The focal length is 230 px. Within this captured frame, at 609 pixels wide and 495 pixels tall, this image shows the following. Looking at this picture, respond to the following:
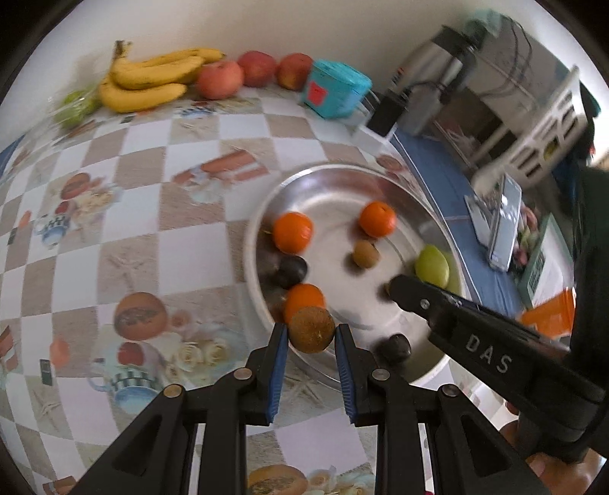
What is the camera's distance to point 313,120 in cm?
30.7

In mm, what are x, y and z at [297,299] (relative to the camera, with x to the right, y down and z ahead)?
(-8, 22, 166)

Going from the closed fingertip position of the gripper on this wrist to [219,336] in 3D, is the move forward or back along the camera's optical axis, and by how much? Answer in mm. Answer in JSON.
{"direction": "forward", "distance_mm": 36}

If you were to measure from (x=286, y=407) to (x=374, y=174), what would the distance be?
251mm

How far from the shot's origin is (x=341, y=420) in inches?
6.52

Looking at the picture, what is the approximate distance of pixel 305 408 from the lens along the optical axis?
0.536ft

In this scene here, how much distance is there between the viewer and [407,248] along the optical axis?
257mm

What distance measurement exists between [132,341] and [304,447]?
16.2 centimetres

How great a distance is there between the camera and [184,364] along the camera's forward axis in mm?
150

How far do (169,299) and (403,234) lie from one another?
0.840 ft

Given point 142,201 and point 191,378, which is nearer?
point 191,378

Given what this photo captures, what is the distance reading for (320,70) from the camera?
25.4cm

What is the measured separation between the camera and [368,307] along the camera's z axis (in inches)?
8.46

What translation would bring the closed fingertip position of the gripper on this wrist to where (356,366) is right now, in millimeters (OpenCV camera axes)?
(18, 2, -50)

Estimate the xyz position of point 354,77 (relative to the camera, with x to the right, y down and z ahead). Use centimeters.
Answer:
(6.8, -28.3, 25.6)

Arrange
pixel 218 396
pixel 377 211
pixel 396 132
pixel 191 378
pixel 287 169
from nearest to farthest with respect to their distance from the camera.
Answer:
1. pixel 218 396
2. pixel 191 378
3. pixel 377 211
4. pixel 287 169
5. pixel 396 132

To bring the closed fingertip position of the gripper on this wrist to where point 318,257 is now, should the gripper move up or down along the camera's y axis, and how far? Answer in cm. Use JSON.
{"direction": "up", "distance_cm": 4.5}

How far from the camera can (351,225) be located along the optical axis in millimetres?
246

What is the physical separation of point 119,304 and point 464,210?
1.649 feet

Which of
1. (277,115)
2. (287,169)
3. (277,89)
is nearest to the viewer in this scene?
(287,169)

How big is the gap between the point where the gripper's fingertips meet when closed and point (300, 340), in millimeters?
20

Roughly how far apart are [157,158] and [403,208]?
0.299m

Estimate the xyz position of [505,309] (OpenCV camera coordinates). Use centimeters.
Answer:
(33.9, 7.0, 29.2)

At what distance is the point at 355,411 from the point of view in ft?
0.205

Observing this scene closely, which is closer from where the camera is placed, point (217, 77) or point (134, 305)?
point (134, 305)

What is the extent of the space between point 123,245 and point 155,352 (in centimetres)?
10.3

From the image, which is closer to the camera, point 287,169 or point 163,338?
point 163,338
